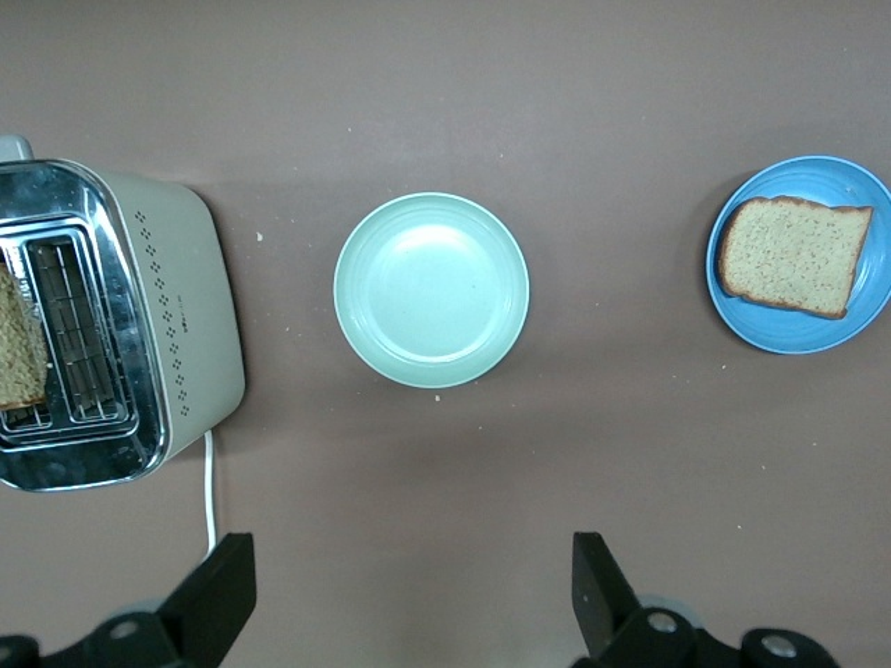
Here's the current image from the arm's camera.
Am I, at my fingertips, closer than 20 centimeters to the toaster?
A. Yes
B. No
B.
